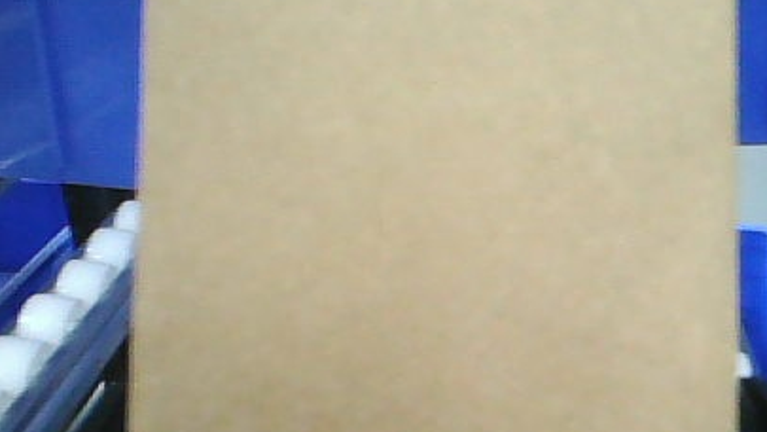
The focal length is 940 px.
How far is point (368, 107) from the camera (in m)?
0.08
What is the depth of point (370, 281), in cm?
7.8
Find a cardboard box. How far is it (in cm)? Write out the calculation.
Location: (434, 218)
Edge pixels: (144, 217), (735, 217)
Span in pixels = 735 - 144 = 591 px
True span ~ 4.9 cm
Depth = focal length * true span / span in pixels = 940 * 4.9 / 591 = 7.8 cm
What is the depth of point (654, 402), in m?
0.08
